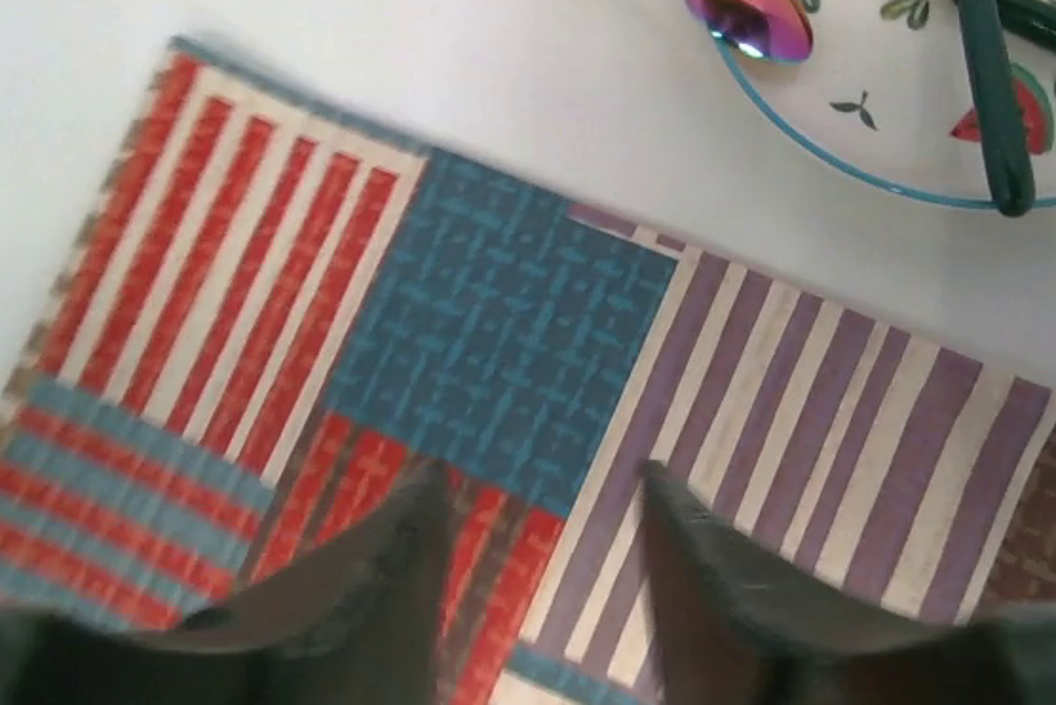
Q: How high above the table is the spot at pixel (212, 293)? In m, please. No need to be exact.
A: 0.00
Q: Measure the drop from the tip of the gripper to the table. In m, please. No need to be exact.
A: 0.12
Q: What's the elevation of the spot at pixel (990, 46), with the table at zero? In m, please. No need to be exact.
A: 0.02
